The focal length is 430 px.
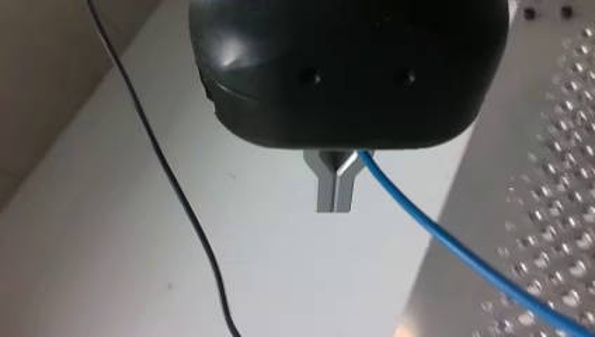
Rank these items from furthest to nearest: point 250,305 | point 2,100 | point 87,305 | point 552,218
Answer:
point 2,100 → point 87,305 → point 250,305 → point 552,218

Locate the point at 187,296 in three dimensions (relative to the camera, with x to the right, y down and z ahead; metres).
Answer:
(-0.333, 0.334, 1.240)

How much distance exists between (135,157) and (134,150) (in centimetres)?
4.3

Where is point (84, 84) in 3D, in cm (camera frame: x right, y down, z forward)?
(-103.0, -45.9, 202.9)

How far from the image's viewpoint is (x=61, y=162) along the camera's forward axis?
6.370 feet

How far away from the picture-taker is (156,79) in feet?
6.618

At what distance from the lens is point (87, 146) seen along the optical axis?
191.3 centimetres

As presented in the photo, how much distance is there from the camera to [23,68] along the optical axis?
1790 mm

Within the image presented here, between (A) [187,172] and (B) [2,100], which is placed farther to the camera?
(B) [2,100]

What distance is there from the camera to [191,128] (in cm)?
170.0

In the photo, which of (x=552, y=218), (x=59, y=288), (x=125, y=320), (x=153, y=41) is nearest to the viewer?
(x=552, y=218)

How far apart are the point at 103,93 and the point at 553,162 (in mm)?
2206

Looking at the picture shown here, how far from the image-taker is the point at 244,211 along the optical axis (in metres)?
1.370

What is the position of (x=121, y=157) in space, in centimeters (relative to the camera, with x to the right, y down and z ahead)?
(-74.2, -9.8, 175.5)

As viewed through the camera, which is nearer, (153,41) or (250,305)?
(250,305)

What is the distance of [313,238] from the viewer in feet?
4.046

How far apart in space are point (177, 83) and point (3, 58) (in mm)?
681

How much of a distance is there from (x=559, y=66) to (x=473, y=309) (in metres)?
0.216

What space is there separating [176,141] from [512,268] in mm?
1572

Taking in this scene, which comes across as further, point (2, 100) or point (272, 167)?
point (2, 100)

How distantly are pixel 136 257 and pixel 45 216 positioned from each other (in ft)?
2.056

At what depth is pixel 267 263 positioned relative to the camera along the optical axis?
1.254 metres

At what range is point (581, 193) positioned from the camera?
0.290m
